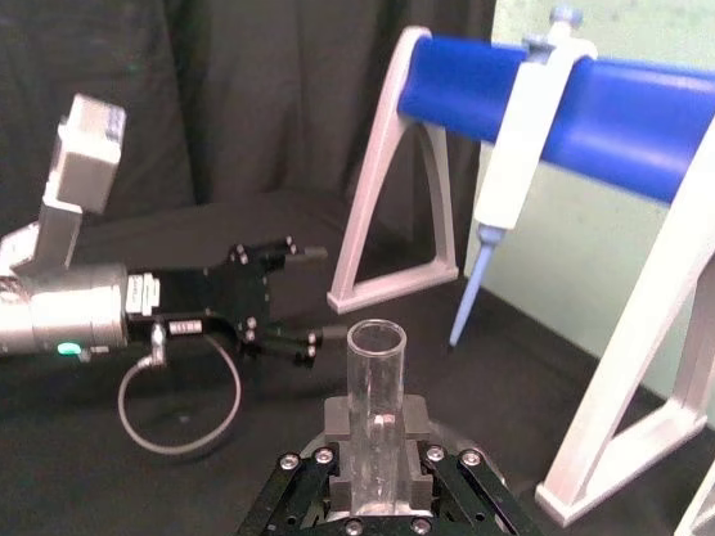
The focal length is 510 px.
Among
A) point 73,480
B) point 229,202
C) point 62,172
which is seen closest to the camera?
point 62,172

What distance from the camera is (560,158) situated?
333mm

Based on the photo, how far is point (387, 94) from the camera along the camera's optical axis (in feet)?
1.538

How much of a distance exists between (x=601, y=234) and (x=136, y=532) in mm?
723

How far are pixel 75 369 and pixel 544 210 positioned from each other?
72.2cm

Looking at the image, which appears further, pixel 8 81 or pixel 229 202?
pixel 229 202

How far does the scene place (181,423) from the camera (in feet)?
1.303

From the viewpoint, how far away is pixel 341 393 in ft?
1.441

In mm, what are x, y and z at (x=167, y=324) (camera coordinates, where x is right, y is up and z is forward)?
(-128, -38, 336)

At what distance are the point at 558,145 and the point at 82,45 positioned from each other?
56.4 centimetres

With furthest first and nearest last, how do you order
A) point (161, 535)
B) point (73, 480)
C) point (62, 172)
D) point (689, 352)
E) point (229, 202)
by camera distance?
1. point (229, 202)
2. point (689, 352)
3. point (73, 480)
4. point (161, 535)
5. point (62, 172)

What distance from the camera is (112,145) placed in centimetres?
23.4

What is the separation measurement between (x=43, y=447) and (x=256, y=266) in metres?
0.210

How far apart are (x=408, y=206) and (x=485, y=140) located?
1.878 feet

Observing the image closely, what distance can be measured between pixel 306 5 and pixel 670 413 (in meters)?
0.657

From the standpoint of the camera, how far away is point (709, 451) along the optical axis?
0.399 m

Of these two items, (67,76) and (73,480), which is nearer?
(73,480)

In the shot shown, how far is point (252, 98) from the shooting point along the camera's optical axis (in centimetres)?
74.8

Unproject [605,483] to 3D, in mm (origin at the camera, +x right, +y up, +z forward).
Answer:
(170, -149, 357)

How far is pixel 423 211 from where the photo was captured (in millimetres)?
961

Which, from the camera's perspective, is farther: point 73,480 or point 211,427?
point 211,427

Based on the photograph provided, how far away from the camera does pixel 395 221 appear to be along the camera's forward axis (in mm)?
963

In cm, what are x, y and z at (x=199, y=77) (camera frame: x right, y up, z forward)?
(-22.3, 27.0, 70.0)
